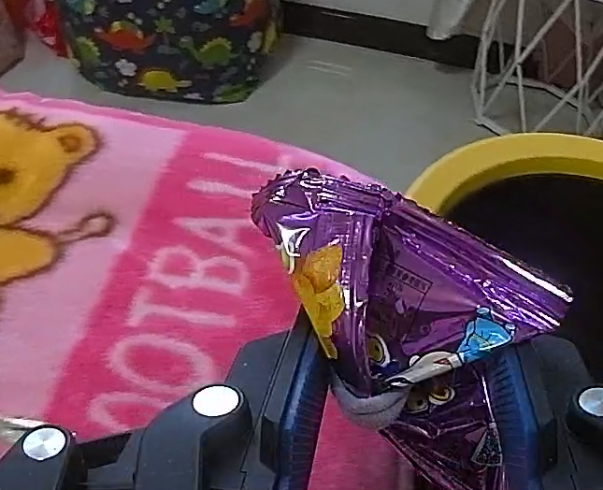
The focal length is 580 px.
1. Is pixel <210, 405> nearer the camera than pixel <305, 136>, or is it the reverse?
pixel <210, 405>
2. Is pixel <554, 128> nearer the camera than pixel <197, 131>, or is it the reverse?
pixel <197, 131>
3. Is pixel <269, 101> nearer the camera than pixel <265, 217>, or is it the reverse?
pixel <265, 217>
4. what depth is pixel <595, 149> at
I need it in centimeters. No need to be exact.
35 cm
5. Distance, pixel <210, 405> to pixel <197, 131>? I need it in centimeters. No need to be exact.
31 cm
